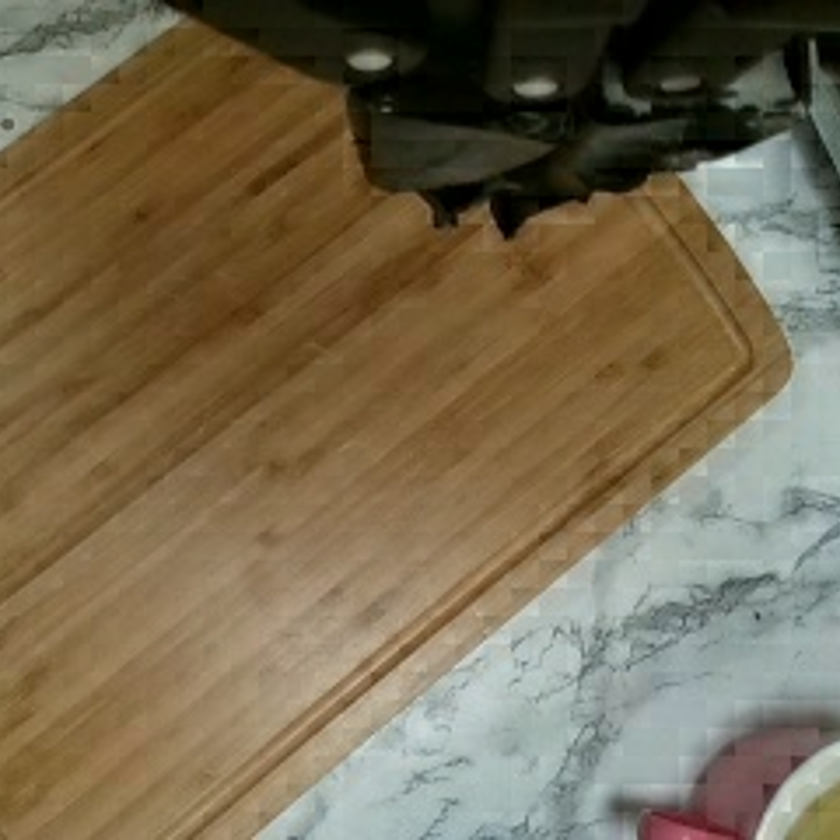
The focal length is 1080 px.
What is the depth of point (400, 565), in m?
0.45
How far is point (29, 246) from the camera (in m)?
0.47
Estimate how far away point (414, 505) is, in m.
0.45
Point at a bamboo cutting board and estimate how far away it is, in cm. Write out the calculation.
Pixel: (232, 456)
Edge pixels: (21, 142), (428, 685)
Size in the image = sqrt((428 - 21)^2 + (685 - 142)^2) = 679 px
Real size ≈ 29.2 cm
Distance = focal length * real size / size in the image = 1080 * 29.2 / 679 = 46.4 cm
